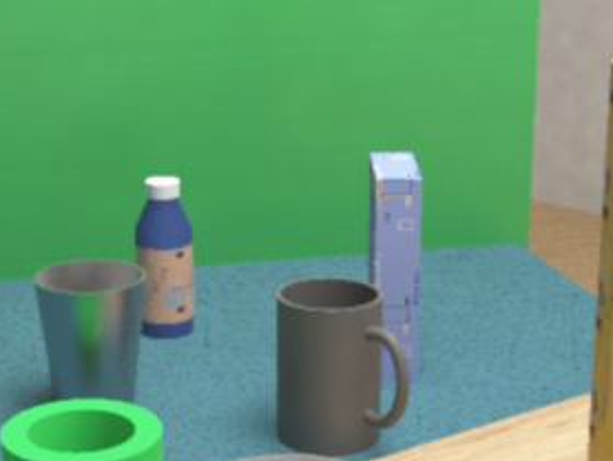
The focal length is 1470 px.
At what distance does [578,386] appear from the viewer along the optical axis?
3.997 ft

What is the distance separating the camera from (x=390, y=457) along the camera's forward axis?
1.076m

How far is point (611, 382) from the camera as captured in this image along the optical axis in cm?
89.3

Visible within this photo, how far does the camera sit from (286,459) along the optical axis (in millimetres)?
961

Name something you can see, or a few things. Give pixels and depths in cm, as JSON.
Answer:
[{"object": "cup", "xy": [91, 326], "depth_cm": 109.4}]

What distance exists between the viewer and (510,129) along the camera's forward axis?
5.174 feet

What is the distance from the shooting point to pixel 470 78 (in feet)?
5.085

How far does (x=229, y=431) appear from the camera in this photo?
112.2 centimetres

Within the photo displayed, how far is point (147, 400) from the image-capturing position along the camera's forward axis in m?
1.179
